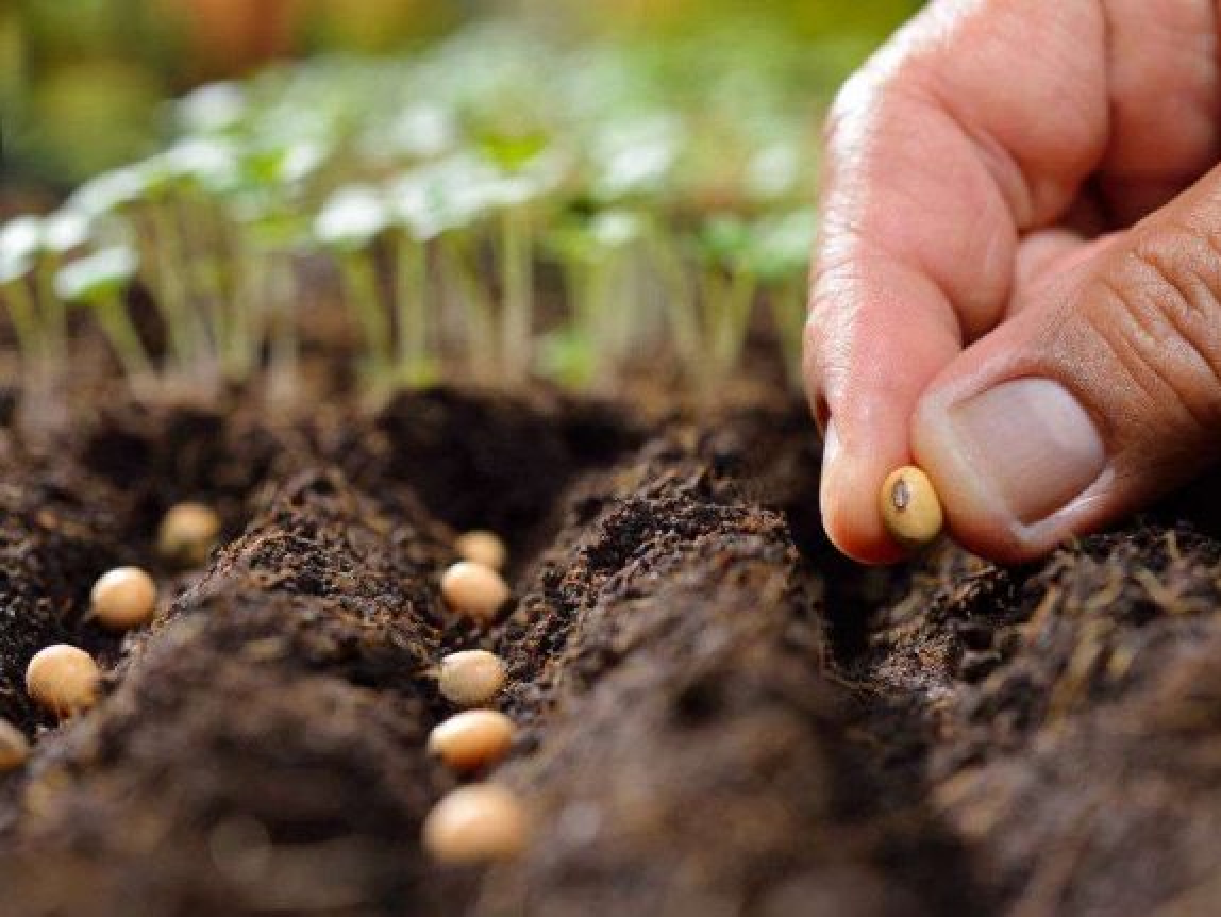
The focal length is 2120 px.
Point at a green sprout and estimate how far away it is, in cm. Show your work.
Position in the image: (358, 267)
Edge pixels: (345, 186), (381, 386)
Size in pixels = sqrt((381 - 345)^2 + (386 - 186)^2) = 203 px
Real size ≈ 3.7 cm
Distance = focal length * real size / size in pixels = 2120 * 3.7 / 203 = 38.6 cm
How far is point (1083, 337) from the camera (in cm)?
26.8
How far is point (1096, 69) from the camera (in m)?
0.33
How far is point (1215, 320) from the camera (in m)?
0.26
